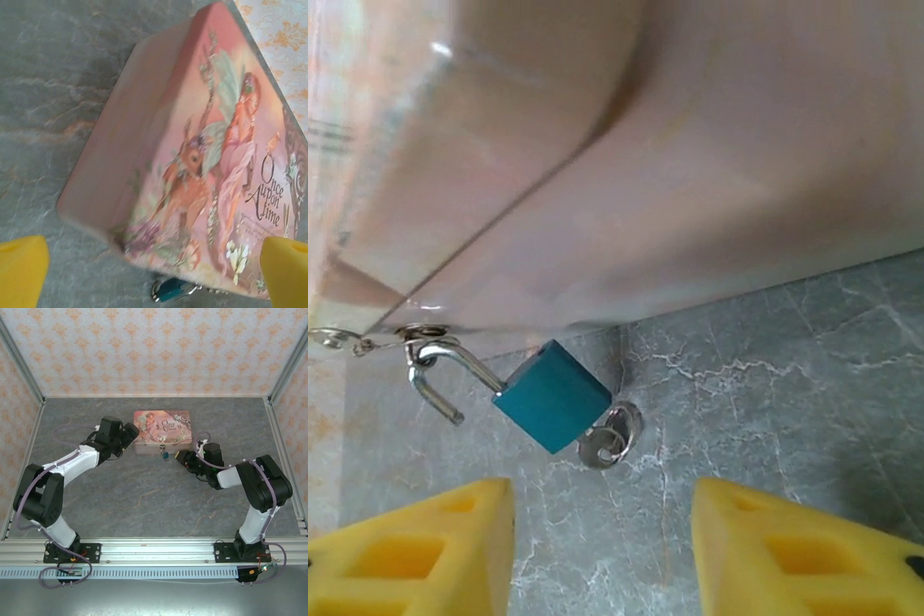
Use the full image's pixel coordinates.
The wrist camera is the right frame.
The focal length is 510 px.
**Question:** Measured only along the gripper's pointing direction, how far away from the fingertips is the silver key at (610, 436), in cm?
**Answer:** 5.5 cm

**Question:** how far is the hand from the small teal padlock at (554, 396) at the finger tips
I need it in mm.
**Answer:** 49 mm

